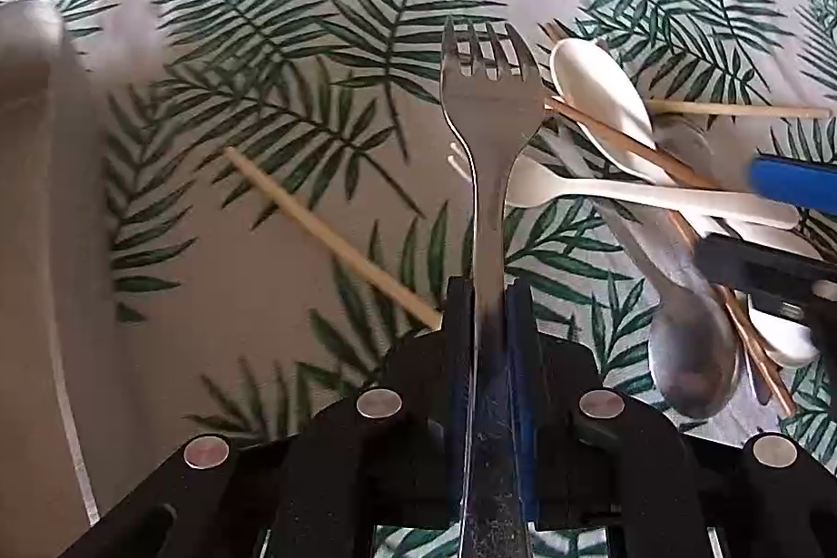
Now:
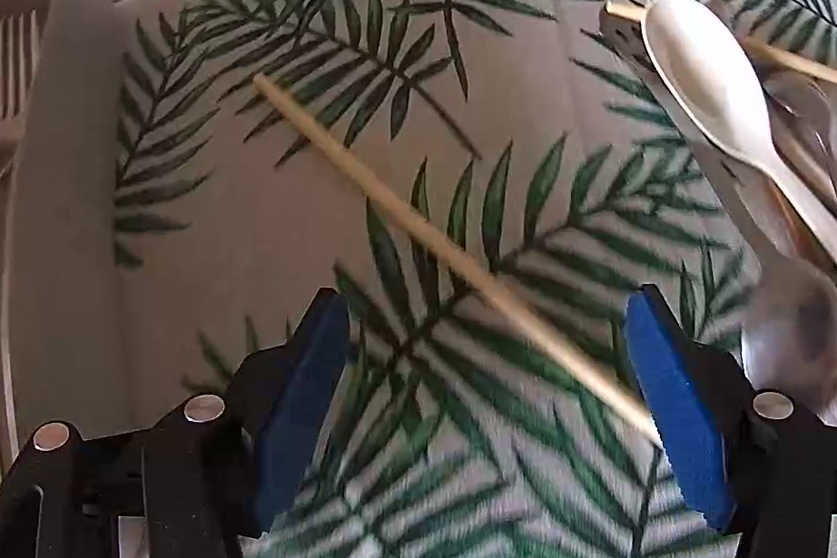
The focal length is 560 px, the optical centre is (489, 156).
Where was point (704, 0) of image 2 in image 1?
[610, 55]
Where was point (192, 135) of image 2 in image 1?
[174, 203]
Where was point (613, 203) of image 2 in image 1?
[533, 248]
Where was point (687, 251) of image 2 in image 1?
[596, 284]
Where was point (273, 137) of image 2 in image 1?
[246, 204]
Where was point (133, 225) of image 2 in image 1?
[131, 285]
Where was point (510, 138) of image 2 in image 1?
[446, 197]
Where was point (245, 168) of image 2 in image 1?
[225, 231]
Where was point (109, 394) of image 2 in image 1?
[133, 432]
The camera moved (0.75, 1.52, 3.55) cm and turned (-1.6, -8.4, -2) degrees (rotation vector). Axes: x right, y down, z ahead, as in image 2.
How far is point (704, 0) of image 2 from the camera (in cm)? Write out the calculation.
Match in image 1: (610, 55)
Lens distortion: too large to triangulate
Depth ≈ 21.9 cm
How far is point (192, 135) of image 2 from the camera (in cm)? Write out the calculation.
Match in image 1: (174, 203)
Lens distortion: too large to triangulate
Depth ≈ 16.3 cm
